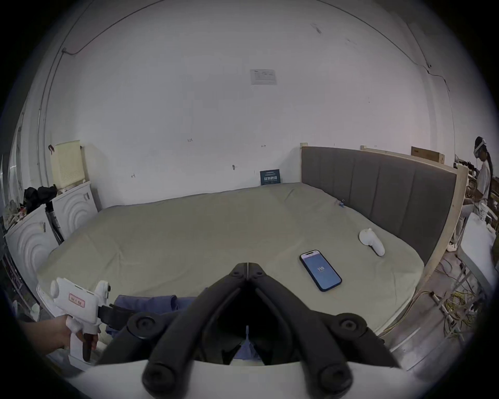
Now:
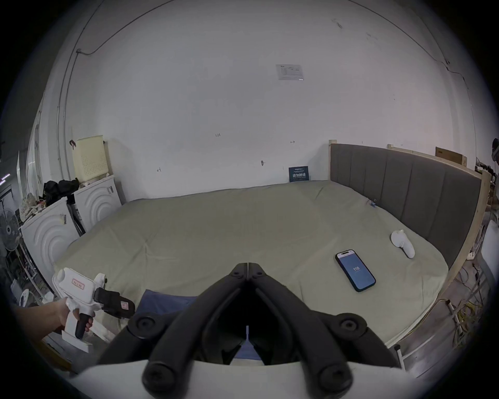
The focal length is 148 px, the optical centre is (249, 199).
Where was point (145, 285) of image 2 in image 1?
[118, 291]
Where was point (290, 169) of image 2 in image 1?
[261, 173]
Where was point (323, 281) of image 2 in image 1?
[286, 281]
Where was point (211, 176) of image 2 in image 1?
[184, 181]
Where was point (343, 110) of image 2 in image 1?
[315, 113]
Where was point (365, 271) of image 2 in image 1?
[330, 271]
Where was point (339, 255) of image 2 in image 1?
[303, 256]
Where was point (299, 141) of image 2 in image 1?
[270, 145]
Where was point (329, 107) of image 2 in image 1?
[301, 111]
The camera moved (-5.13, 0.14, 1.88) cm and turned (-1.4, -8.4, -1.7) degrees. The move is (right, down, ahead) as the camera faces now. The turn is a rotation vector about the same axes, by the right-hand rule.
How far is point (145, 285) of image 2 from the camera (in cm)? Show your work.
Match in image 1: (118, 291)
Lens distortion: too large to triangulate
Estimated depth ≈ 34.3 cm
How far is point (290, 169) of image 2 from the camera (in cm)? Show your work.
Match in image 1: (261, 173)
Lens distortion: small
With the camera's turn undone = (261, 173) rotated by (1.4, 8.4, 1.7) degrees = (284, 169)
Shift in x = 284 - 290 = -6 px, too small to triangulate
Estimated depth ≈ 123.1 cm
